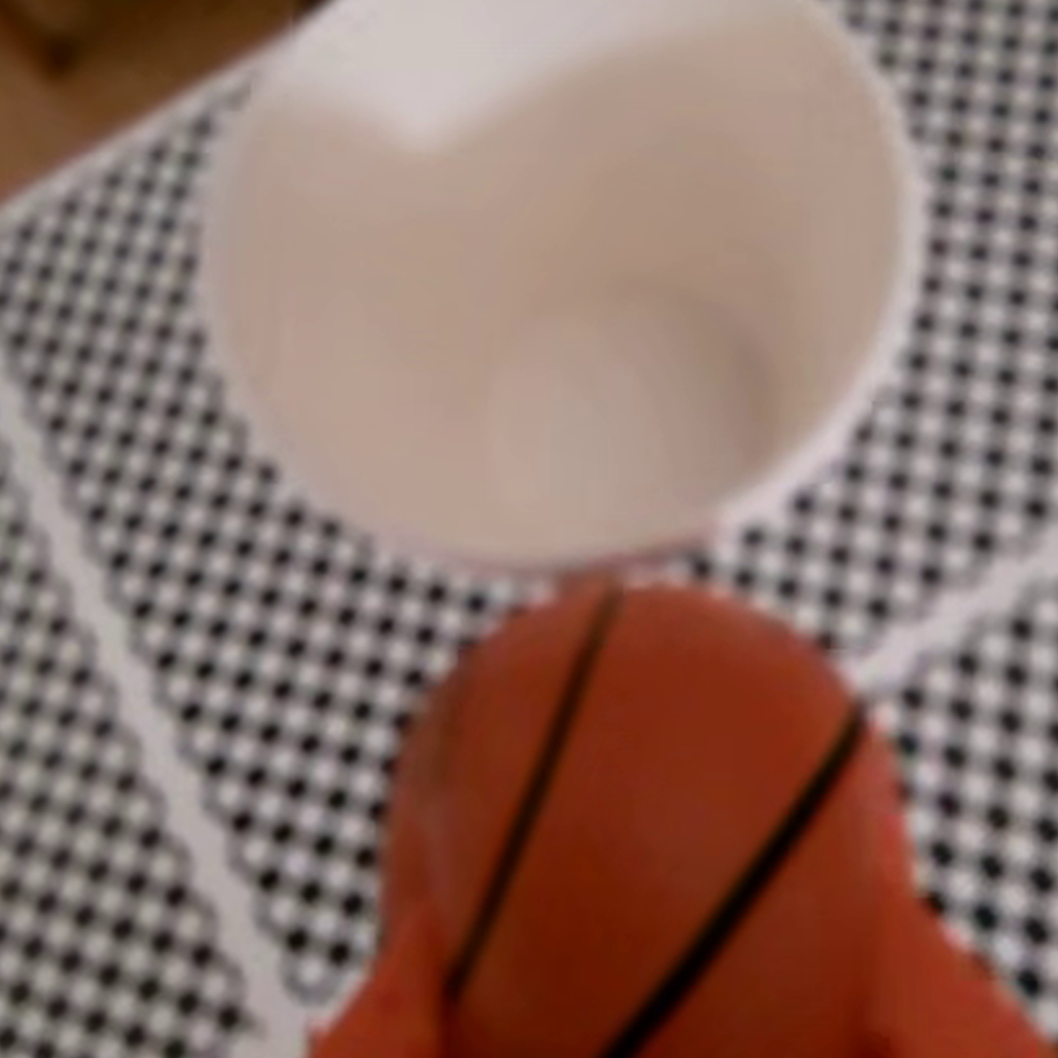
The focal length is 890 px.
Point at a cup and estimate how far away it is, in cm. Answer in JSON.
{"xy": [557, 249], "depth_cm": 15.9}
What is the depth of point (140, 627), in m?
0.210
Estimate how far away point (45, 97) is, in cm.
93.6
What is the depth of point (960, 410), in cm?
20.5
